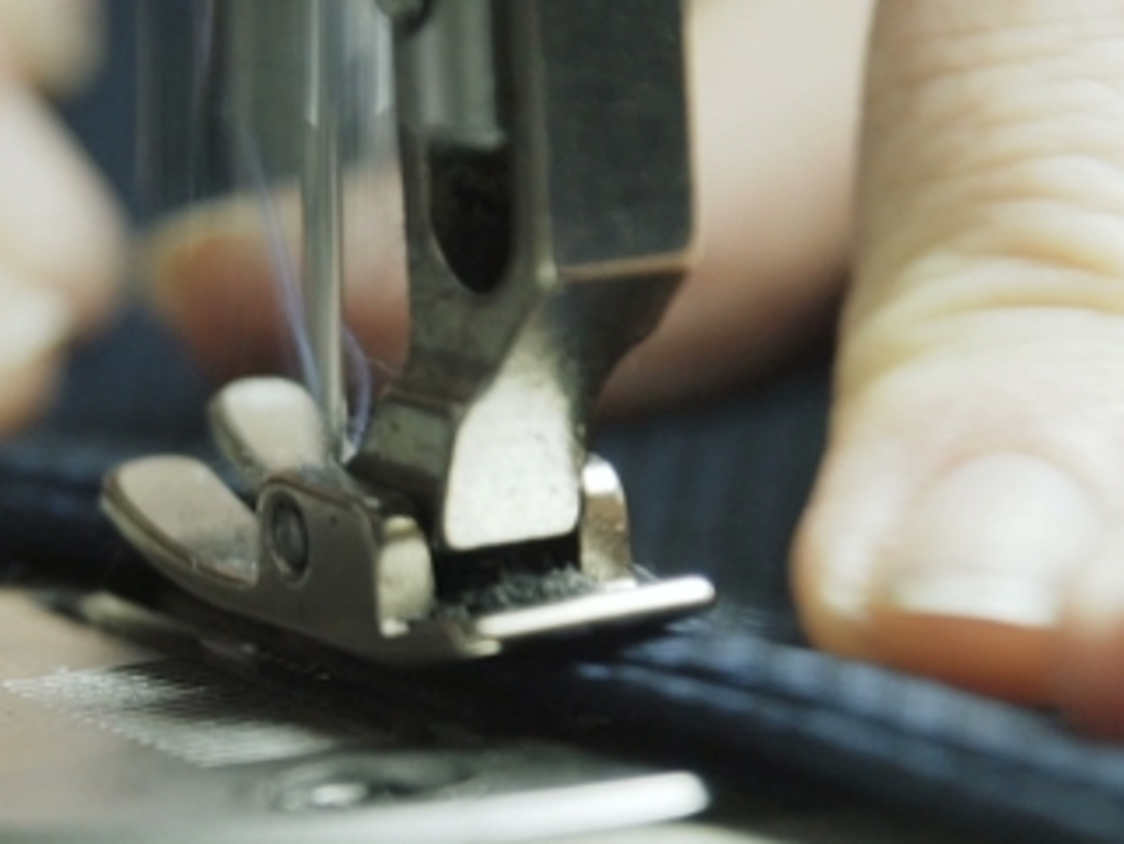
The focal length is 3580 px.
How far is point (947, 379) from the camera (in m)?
0.17
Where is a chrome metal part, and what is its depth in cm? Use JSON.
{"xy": [19, 747], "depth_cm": 16.2}
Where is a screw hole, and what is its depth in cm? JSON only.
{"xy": [358, 793], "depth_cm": 15.7}
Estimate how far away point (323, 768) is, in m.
0.16
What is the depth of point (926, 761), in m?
0.15
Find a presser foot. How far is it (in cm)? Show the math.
Position in the image: (369, 548)
Opposite edges: (110, 485), (698, 611)
Apparent span = sqrt((698 - 110)^2 + (611 - 485)^2) = 601 px
True span: about 2.8 cm
Distance from the camera = focal length * true span / apparent span = 3580 * 2.8 / 601 = 16.7 cm
